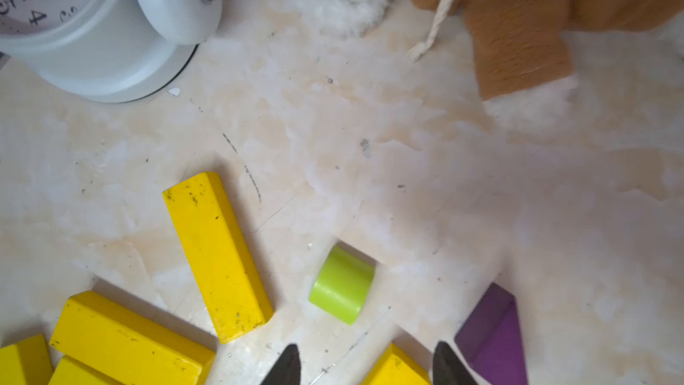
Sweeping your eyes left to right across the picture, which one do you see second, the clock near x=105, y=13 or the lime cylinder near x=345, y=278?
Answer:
The lime cylinder.
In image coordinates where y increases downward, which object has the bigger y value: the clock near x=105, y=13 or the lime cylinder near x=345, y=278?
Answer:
The lime cylinder.
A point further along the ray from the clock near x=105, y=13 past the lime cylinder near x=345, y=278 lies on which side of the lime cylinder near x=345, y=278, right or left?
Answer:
Right.
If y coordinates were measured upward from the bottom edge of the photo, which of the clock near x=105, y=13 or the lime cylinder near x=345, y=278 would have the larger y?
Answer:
The clock.
